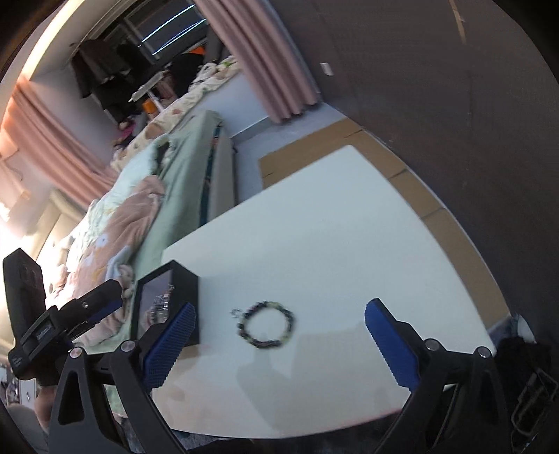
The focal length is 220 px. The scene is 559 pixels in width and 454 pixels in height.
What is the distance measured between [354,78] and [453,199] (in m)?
0.715

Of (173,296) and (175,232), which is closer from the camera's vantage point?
(173,296)

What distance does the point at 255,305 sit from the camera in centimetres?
25.4

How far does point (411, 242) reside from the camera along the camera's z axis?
19.9 centimetres

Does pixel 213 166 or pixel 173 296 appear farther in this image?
pixel 213 166

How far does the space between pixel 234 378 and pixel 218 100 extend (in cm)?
178.3

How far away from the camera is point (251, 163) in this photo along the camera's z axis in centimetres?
142.2

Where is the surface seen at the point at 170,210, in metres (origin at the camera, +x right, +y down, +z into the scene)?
(-0.326, -0.087, 0.579)

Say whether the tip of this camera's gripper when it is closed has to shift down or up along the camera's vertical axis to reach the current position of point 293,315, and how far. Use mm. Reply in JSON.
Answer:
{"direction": "down", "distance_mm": 48}

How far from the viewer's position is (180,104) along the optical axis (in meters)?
1.336

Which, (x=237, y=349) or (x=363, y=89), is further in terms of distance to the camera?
(x=363, y=89)

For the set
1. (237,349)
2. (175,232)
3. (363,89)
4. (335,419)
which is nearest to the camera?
(335,419)

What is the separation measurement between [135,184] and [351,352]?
979 mm

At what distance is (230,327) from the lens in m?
0.253

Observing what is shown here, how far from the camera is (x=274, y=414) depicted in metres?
0.165

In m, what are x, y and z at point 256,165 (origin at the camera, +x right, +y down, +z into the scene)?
(-0.154, -0.493, 1.377)

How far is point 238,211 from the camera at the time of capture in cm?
37.8

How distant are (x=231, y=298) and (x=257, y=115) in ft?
5.601

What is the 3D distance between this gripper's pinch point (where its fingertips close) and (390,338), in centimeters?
7.1

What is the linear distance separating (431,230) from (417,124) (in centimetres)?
37.5

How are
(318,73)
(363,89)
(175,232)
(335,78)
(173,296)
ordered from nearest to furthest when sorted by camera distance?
(173,296) → (175,232) → (363,89) → (335,78) → (318,73)

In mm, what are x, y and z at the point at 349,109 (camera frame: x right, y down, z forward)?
(434, -803, 1110)

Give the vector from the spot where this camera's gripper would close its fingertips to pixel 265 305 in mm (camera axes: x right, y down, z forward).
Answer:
(-18, 42, 119)

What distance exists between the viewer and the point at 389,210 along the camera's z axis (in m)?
0.234

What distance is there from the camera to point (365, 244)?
229mm

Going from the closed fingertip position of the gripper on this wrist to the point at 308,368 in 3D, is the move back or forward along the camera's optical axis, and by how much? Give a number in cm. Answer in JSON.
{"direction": "forward", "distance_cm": 5.4}

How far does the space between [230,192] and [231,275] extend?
81.4 centimetres
